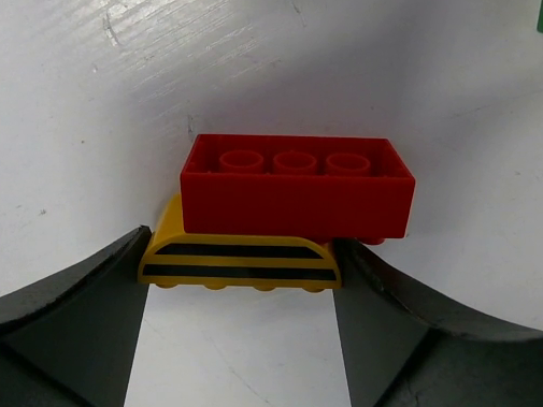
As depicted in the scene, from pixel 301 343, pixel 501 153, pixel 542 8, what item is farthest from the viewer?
pixel 301 343

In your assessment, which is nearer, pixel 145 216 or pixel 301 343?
pixel 145 216

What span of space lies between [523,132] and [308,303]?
100 mm

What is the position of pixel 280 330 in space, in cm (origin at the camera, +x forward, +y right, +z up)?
(18.2, 0.4, -5.4)

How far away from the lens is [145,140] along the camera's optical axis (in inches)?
5.52

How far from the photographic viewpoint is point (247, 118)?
0.136 m

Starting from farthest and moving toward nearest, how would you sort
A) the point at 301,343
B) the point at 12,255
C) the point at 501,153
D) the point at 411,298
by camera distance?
the point at 301,343 > the point at 12,255 > the point at 501,153 > the point at 411,298

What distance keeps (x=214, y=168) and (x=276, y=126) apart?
0.025 metres

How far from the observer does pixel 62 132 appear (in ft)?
0.456

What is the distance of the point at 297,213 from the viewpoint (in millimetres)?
115

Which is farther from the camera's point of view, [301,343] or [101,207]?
[301,343]

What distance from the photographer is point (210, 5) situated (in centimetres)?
12.0

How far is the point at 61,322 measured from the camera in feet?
0.266

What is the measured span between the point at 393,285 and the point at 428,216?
0.066 m

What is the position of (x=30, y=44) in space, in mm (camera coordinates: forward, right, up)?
(125, -75, 49)

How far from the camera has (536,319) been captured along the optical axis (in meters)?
0.178

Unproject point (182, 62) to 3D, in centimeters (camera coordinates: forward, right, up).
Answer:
(12.8, -2.8, 4.4)

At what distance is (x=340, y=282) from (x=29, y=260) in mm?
124

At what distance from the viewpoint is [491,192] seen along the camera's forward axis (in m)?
0.149

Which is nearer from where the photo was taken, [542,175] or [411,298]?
[411,298]

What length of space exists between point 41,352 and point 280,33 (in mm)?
101

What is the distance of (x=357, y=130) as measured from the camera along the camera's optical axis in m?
0.138

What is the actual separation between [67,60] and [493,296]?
0.179m
